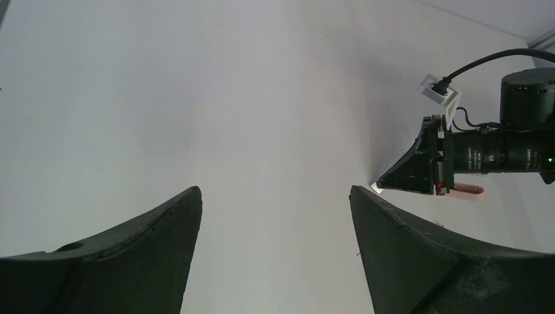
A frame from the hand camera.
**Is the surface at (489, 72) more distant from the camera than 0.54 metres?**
Yes.

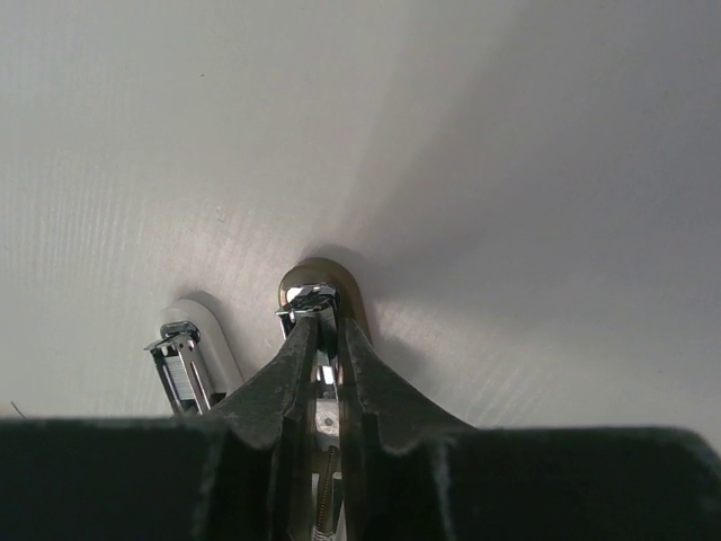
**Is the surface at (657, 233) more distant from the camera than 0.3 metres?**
No.

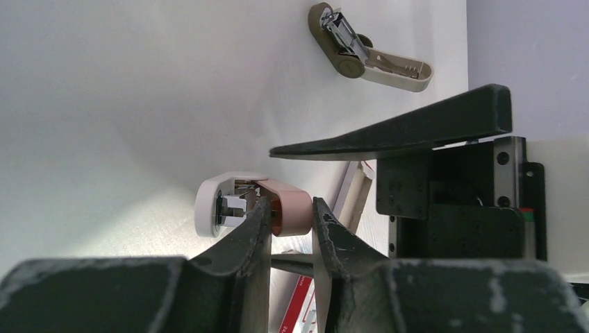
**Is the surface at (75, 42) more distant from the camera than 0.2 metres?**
No.

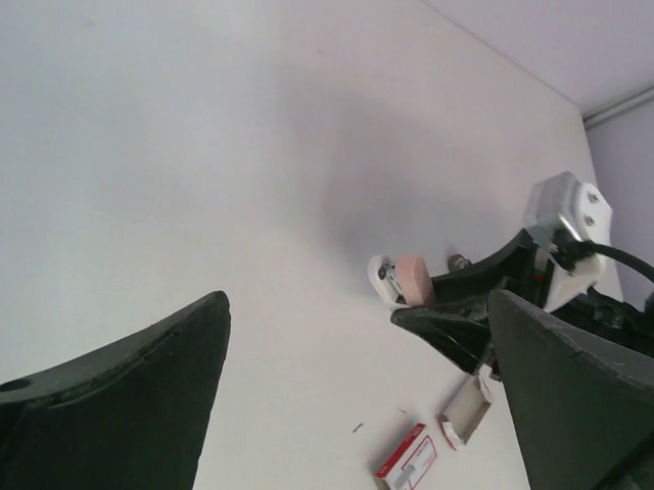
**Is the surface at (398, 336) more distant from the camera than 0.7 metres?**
No.

